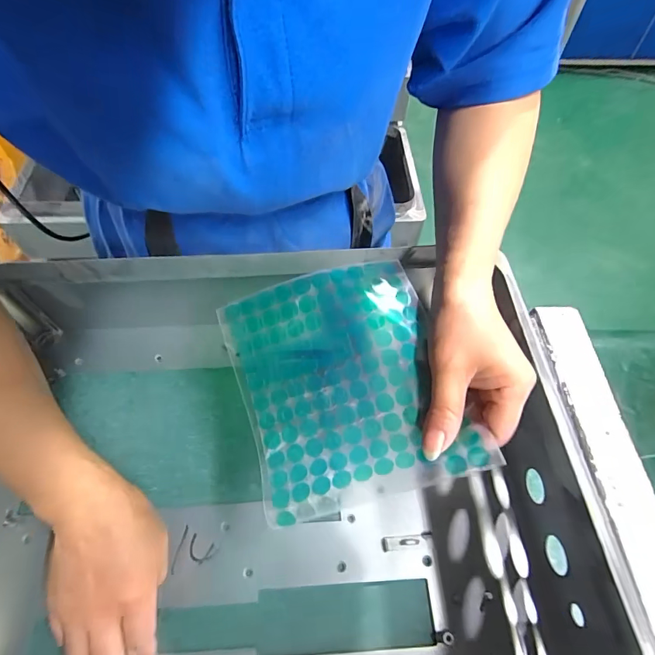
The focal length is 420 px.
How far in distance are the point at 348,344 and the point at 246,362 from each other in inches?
2.79

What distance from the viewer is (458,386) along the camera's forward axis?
240mm

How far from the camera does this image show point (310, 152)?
248 mm

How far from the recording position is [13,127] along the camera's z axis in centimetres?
22.0

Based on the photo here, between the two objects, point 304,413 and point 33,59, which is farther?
point 304,413

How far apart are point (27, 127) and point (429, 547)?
386mm

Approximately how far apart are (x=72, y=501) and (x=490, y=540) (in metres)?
0.309

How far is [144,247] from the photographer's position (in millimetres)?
372

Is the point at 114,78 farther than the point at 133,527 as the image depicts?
No

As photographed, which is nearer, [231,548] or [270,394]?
[270,394]

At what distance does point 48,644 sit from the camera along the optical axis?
300mm

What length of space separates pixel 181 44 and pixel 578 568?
0.383m

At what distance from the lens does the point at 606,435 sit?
377 millimetres

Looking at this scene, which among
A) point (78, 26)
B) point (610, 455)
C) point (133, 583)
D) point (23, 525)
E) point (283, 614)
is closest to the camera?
point (78, 26)

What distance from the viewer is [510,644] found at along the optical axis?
30.2cm

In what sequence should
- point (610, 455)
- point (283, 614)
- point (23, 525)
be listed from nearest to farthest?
point (283, 614) < point (23, 525) < point (610, 455)

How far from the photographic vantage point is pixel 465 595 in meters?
0.316

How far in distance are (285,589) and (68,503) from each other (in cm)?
17.0

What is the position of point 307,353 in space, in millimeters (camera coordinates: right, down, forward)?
(-13, 17, 274)

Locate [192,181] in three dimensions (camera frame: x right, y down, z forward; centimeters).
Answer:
(-7.6, -8.3, 23.5)

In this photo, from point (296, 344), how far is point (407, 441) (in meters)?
0.094

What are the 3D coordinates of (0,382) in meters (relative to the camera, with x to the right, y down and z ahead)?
(-0.192, 0.032, 0.244)

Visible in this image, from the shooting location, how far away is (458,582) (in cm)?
32.0
